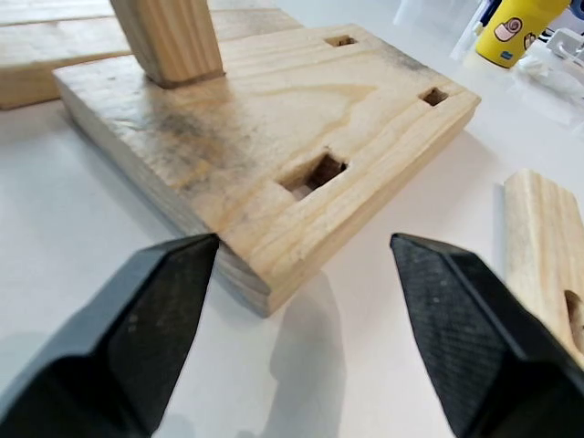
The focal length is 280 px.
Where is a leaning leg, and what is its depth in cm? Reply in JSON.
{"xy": [169, 41], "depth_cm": 11.4}
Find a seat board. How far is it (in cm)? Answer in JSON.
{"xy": [301, 109], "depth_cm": 14.2}
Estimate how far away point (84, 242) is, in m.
0.104
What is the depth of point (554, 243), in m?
0.139
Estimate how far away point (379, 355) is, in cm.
10.8
